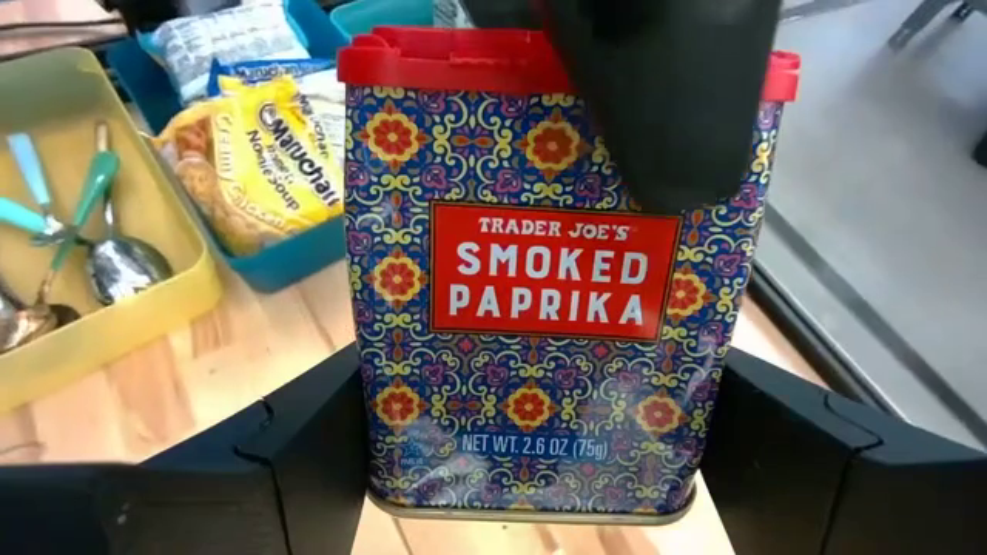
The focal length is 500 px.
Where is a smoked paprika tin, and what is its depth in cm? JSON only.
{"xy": [546, 299], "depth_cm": 7.4}
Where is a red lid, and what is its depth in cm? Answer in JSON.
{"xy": [498, 60], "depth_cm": 6.4}
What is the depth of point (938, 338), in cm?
151.8
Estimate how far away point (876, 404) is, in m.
0.401
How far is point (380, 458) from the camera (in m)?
0.086
